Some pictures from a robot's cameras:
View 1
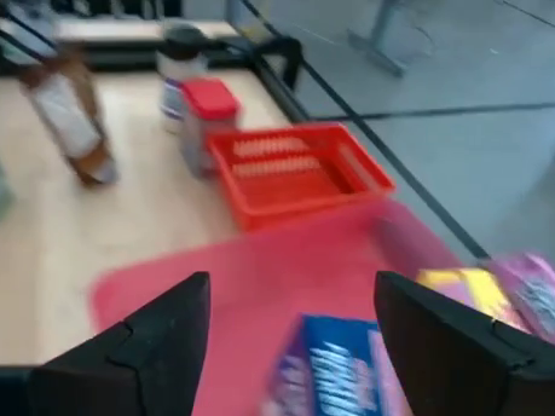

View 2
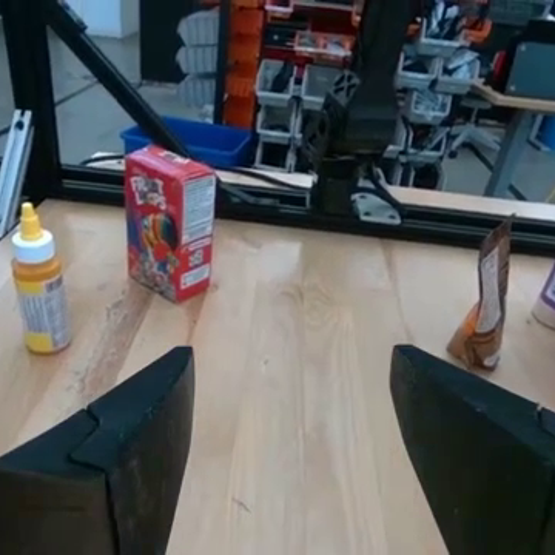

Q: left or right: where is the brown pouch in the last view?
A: right
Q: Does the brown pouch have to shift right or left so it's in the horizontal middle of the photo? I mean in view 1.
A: right
